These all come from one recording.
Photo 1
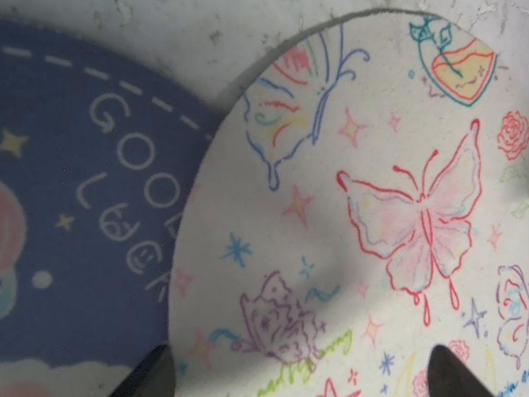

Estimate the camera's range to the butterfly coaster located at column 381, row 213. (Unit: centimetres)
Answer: 11.7 cm
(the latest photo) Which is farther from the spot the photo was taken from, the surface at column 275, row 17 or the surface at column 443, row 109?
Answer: The surface at column 443, row 109
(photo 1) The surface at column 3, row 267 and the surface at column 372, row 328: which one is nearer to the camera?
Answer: The surface at column 3, row 267
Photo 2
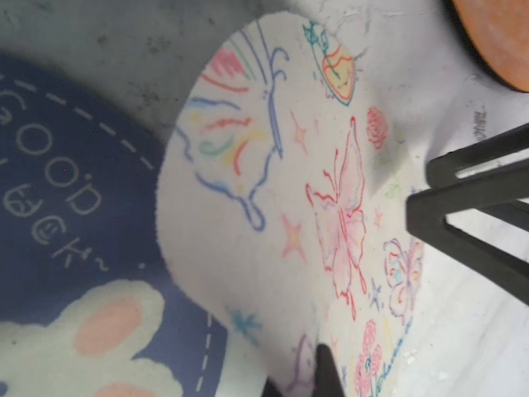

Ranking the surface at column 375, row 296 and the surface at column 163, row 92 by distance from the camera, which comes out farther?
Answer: The surface at column 375, row 296
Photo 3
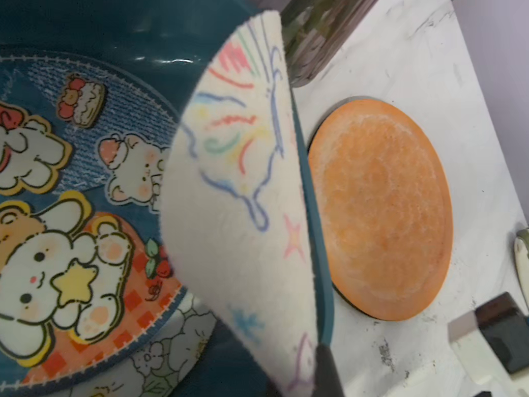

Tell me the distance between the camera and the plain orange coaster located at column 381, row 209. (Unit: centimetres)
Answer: 33.9 cm
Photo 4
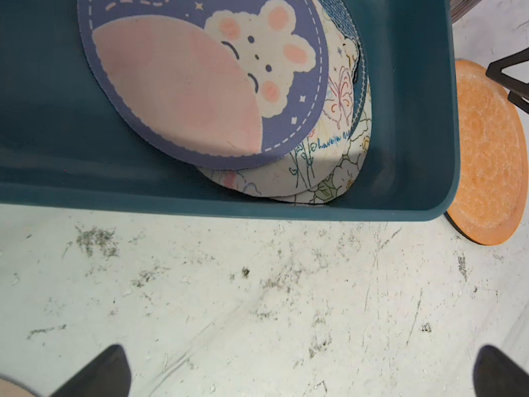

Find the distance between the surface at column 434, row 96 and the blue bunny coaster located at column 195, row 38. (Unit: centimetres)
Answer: 20.3 cm
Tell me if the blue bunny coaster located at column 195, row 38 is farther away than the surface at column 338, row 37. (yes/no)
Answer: No
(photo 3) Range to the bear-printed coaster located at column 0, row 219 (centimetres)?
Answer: 19.6 cm
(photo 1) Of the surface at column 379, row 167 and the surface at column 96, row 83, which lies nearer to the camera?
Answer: The surface at column 96, row 83
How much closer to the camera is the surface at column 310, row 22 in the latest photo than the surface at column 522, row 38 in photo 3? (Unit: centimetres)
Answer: 19.5 cm
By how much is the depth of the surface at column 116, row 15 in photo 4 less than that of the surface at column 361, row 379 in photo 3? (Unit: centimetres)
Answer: 8.4 cm
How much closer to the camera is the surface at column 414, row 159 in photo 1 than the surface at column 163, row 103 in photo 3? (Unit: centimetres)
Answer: 13.3 cm
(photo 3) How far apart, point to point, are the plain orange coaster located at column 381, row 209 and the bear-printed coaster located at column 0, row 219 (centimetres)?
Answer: 29.2 cm
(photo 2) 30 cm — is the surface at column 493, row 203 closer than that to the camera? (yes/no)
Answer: Yes
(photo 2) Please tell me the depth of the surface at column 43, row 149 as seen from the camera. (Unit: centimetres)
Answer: 11.5 cm
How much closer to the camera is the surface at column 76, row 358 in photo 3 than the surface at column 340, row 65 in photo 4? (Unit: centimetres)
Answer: 8.4 cm
